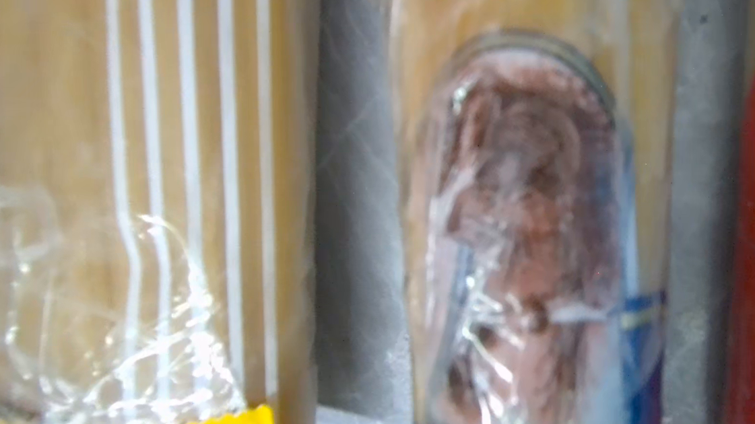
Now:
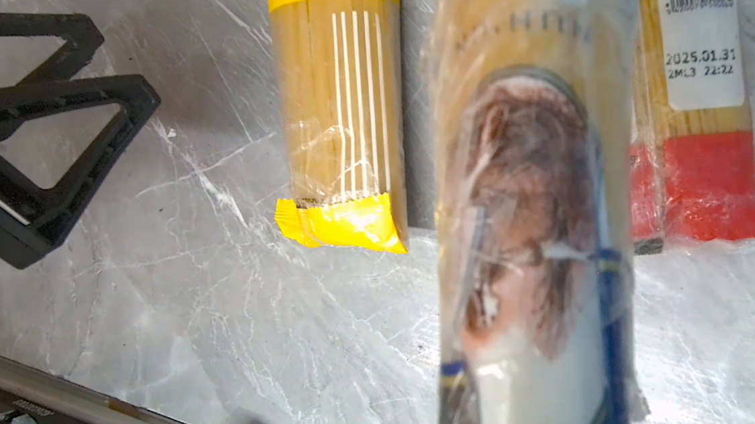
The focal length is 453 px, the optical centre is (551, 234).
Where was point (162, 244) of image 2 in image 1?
out of view
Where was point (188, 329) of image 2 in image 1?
out of view
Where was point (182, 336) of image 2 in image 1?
out of view
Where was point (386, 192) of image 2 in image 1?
[263, 401]
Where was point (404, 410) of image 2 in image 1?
out of view
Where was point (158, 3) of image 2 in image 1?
out of view
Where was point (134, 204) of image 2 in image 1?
out of view
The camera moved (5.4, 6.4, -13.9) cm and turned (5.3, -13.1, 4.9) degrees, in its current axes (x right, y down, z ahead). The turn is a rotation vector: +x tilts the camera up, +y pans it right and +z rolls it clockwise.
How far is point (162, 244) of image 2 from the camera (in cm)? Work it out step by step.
Same point in image 1: out of view, so can't triangulate
Estimated depth ≈ 32.8 cm
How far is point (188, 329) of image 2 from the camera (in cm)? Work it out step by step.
Same point in image 1: out of view, so can't triangulate
Estimated depth ≈ 32.8 cm
